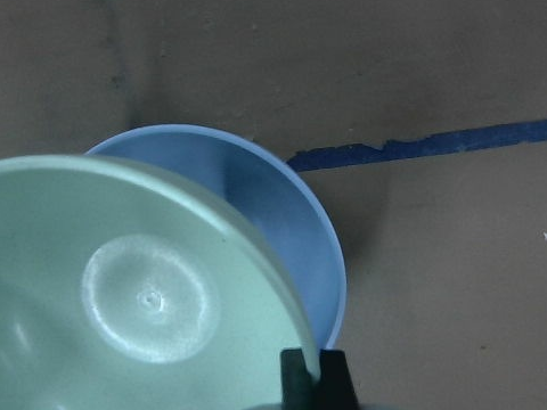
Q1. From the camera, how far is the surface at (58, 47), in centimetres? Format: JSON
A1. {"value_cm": 25.6}

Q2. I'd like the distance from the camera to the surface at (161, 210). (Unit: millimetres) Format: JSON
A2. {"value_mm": 177}

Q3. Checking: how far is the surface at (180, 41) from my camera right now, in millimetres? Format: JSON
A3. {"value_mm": 246}

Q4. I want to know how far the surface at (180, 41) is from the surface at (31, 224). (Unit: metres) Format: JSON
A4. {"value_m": 0.116}

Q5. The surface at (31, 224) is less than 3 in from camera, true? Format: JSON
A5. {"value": false}

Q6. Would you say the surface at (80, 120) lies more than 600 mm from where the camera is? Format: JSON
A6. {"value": false}

